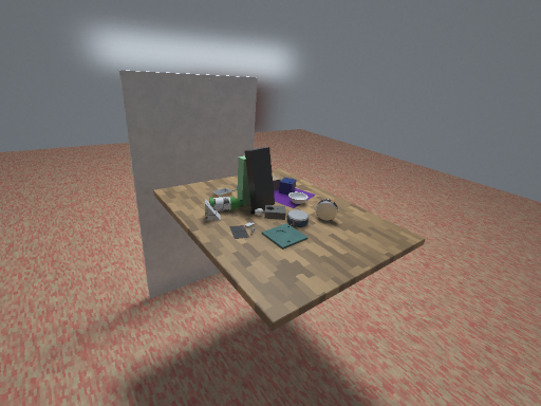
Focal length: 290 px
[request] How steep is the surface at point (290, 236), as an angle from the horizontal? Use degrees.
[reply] 1 deg
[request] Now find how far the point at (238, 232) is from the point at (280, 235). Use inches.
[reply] 6 inches
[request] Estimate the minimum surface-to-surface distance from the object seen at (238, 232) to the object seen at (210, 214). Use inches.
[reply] 2 inches
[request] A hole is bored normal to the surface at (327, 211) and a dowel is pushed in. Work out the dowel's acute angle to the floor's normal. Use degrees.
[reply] 90 deg
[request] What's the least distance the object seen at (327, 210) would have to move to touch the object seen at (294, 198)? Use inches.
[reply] 4 inches
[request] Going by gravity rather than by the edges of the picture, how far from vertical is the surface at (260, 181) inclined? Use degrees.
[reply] 13 deg
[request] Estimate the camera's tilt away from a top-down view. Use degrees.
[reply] 65 deg
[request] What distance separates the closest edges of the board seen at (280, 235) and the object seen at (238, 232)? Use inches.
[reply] 2 inches
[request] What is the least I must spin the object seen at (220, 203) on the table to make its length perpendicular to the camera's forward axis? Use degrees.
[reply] 16 deg
